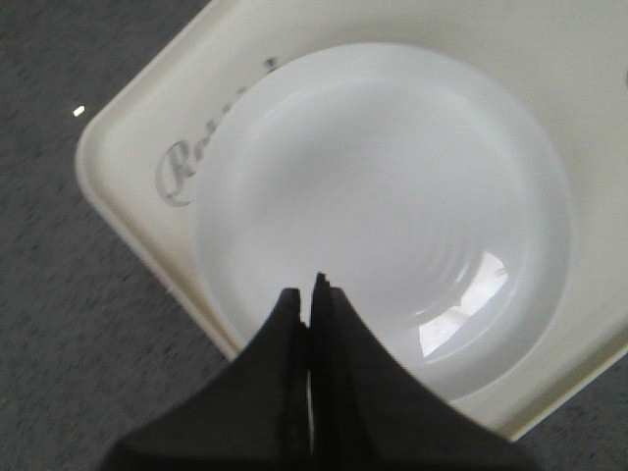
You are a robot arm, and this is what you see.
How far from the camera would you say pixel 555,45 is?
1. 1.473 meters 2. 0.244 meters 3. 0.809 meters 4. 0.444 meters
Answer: 2
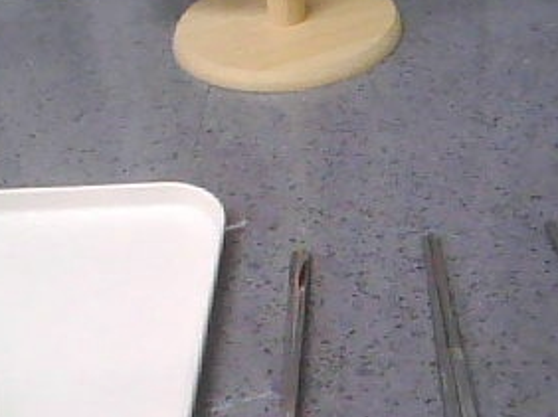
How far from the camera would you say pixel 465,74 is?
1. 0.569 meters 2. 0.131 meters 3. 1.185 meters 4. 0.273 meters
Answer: 1
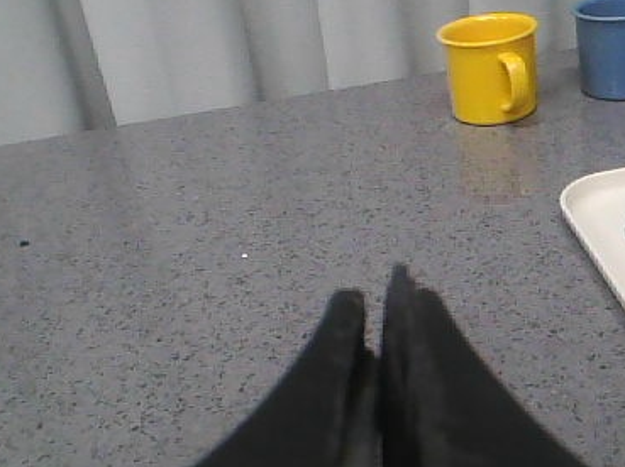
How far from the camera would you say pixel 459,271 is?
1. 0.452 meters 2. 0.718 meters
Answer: 1
